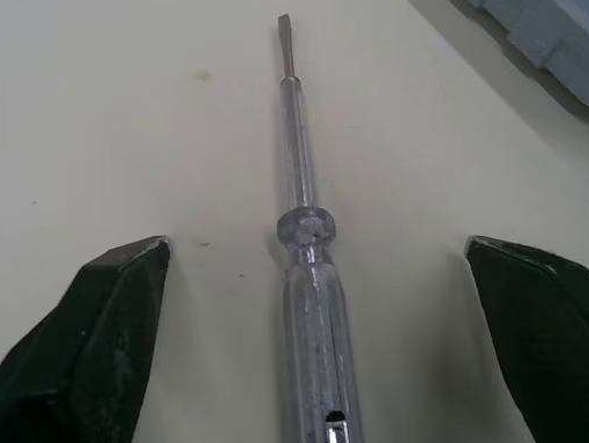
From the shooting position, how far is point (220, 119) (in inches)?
4.40

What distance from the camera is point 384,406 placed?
90 mm

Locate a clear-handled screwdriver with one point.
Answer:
(305, 242)

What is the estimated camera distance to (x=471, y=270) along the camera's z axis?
3.93 inches

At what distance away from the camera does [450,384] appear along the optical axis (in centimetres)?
9.3

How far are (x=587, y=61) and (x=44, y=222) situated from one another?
0.441 feet

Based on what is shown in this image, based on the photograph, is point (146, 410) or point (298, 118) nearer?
point (146, 410)

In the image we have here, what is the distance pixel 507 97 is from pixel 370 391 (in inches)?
3.30

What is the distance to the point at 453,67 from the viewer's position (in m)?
0.123

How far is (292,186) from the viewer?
106 millimetres

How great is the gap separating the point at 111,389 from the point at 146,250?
29 millimetres

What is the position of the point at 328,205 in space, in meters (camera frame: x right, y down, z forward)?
(0.008, -0.004, 0.105)

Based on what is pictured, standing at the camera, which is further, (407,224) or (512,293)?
(407,224)

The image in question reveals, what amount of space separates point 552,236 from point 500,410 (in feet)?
0.138

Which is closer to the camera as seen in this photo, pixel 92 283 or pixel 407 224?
pixel 92 283

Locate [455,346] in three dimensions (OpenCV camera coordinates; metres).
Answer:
(0.033, 0.026, 0.096)

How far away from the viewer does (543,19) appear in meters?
0.115

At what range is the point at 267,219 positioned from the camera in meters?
0.103
